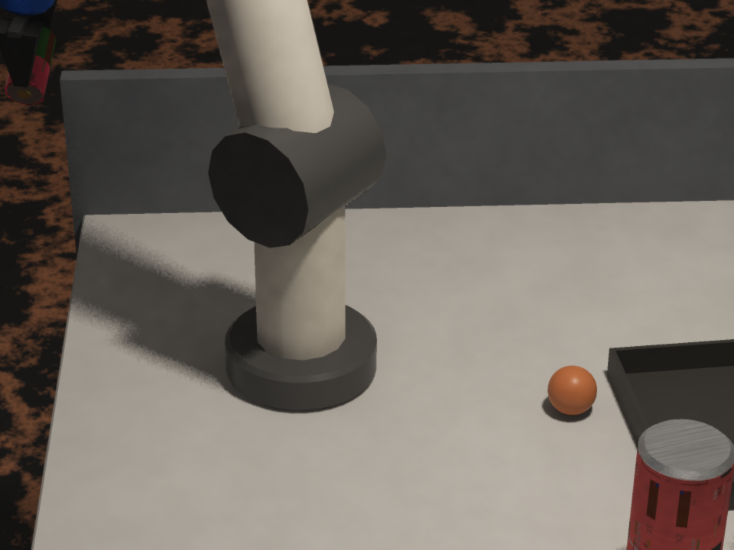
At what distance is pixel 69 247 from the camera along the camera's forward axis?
10.250 ft

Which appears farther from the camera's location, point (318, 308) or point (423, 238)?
point (423, 238)

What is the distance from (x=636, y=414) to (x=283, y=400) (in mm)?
281

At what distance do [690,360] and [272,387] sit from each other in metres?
0.350

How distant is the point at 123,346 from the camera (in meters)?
1.535

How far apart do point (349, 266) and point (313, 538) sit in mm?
381

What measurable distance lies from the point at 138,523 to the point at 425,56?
2.556 m

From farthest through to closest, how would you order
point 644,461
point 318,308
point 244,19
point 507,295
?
point 507,295 → point 318,308 → point 244,19 → point 644,461

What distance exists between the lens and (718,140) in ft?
5.638

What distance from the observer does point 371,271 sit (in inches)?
64.55

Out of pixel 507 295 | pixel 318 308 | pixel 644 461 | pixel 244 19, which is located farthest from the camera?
pixel 507 295

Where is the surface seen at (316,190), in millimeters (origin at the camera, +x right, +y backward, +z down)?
(-38, -1349, -63)

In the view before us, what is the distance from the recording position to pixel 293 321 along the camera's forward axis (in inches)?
56.63

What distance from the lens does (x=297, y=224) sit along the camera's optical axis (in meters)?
1.359

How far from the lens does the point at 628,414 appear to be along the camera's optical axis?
144.1 cm

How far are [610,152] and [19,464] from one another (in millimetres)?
1218

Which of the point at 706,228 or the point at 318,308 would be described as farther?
the point at 706,228

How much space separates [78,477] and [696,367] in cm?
51.8

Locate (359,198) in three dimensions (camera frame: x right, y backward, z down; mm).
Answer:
(-7, -1731, -73)

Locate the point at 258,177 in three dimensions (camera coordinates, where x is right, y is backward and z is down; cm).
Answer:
(-8.2, -136.0, -7.4)

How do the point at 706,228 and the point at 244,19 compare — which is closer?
the point at 244,19

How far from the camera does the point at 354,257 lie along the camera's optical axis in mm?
1661

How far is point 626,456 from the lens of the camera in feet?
4.622
